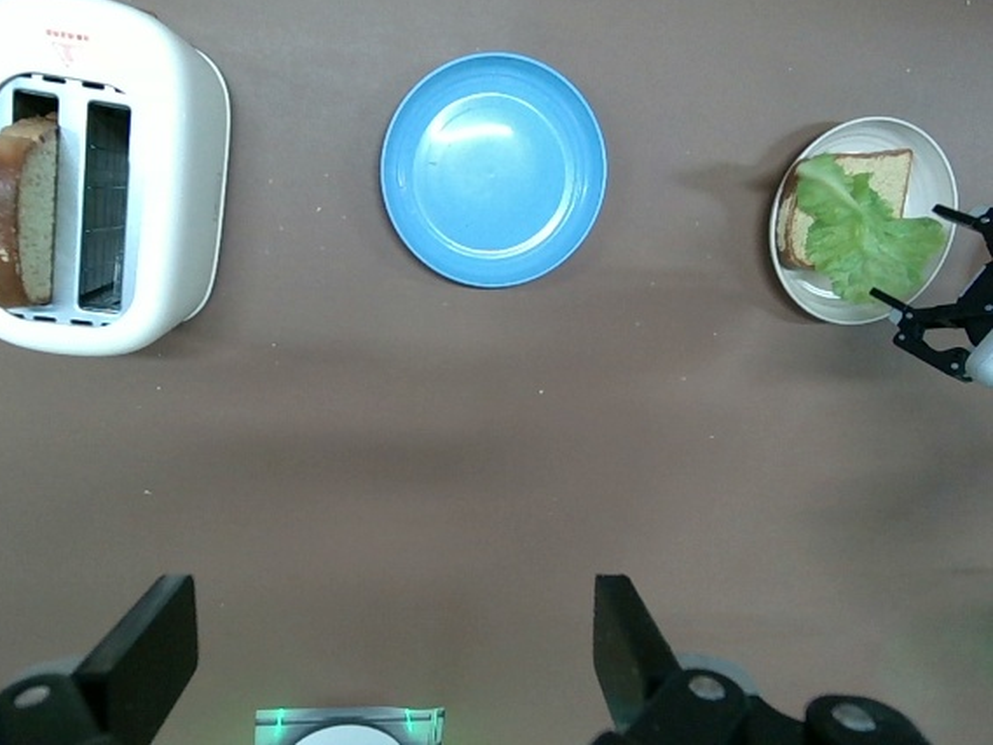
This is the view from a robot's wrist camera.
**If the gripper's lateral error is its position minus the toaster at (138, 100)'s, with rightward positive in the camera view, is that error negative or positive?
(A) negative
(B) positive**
(B)

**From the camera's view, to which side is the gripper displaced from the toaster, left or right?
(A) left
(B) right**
(B)

